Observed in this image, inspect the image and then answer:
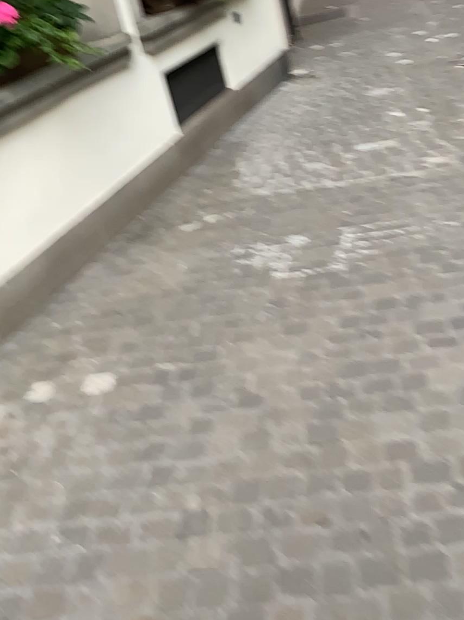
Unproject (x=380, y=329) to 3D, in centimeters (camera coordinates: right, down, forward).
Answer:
(51, 7, 295)

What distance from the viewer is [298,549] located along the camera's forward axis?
208 cm

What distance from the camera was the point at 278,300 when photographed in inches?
130

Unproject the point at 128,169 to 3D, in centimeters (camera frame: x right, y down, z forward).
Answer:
(-54, -73, 452)

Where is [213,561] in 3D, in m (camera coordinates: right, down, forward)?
(-0.04, 0.59, 2.10)

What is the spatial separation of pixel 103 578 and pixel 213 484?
39 cm

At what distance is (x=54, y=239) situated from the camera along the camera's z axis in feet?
12.6

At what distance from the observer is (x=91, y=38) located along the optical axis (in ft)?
14.4

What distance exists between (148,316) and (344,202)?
127 cm

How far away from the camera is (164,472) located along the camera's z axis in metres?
2.47

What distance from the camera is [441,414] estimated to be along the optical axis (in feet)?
8.02

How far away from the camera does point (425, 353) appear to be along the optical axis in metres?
2.75

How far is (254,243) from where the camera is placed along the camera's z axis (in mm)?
3877

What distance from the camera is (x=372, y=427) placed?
2.46 metres
